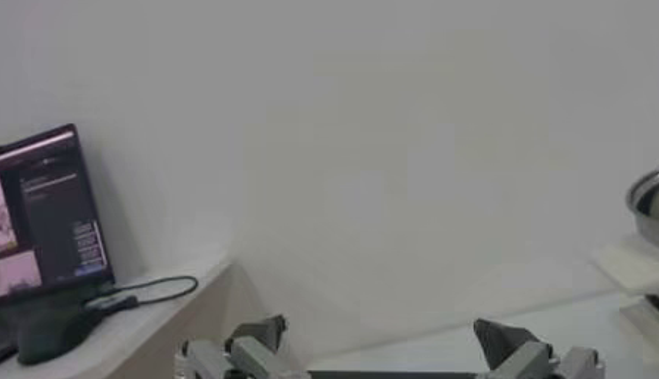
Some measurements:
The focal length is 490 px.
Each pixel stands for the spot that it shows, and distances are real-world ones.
Going straight from the spot at pixel (84, 268) to the spot at pixel (530, 184) covers 26.6 inches.
The camera is separated from the spot at pixel (84, 268) by 29.8 inches.
Measured in 3D, the distance from the spot at pixel (522, 31) to the spot at pixel (47, 272) is 30.9 inches.
The spot at pixel (531, 19) lies at roughly 25.0 inches from the camera.
The distance of the spot at pixel (531, 19) from the spot at pixel (68, 275) is about 30.4 inches.
